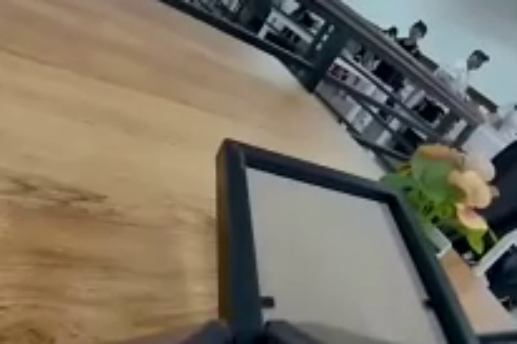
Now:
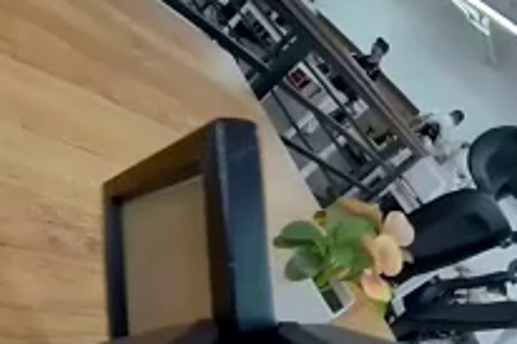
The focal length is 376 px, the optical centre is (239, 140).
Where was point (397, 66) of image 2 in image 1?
[434, 42]
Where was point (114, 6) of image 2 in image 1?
[162, 27]
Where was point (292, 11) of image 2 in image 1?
[324, 5]
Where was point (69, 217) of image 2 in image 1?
[187, 201]
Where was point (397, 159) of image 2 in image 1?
[453, 132]
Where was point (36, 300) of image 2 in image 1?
[177, 269]
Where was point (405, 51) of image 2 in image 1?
[439, 25]
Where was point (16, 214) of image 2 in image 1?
[141, 201]
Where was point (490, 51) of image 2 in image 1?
out of view
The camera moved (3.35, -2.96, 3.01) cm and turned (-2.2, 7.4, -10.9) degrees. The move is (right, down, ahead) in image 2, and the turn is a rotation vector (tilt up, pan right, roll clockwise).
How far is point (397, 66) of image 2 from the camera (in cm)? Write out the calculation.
Same point in image 1: (434, 42)
Lens distortion: too large to triangulate
Estimated depth ≈ 521.6 cm
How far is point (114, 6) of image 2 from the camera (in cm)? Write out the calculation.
Same point in image 1: (162, 27)
Lens distortion: too large to triangulate
Estimated depth ≈ 57.3 cm
